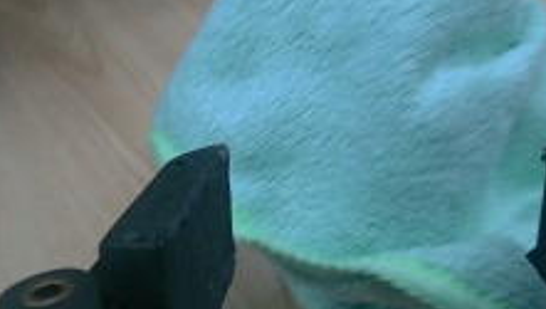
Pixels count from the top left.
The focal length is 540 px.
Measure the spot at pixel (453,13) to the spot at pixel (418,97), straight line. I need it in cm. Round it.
2 centimeters
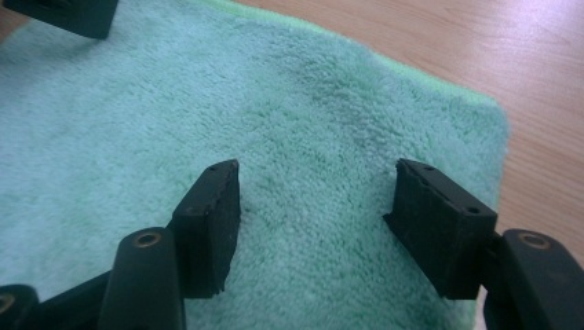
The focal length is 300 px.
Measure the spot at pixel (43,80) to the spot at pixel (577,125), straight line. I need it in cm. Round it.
24 centimeters
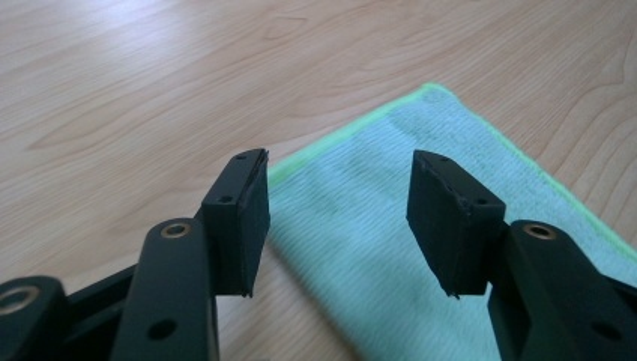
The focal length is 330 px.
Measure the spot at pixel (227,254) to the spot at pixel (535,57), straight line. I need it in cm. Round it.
23 centimeters
